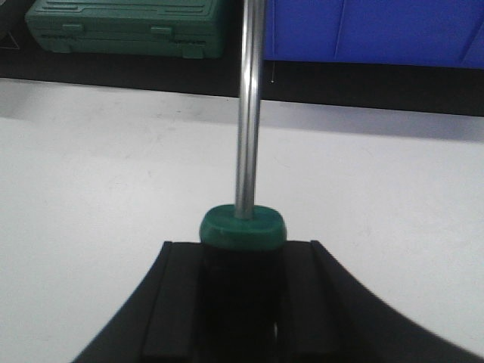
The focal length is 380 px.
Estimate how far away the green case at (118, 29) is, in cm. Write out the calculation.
Actual size ≈ 34.5 cm
Endpoints: (29, 29), (226, 29)
Apparent size = 226 − 29 = 197 px
Distance = focal length × actual size ÷ apparent size = 380 × 34.5 ÷ 197 = 66.5 cm
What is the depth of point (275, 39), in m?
0.60
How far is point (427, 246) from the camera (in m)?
0.48
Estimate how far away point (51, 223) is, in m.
0.53
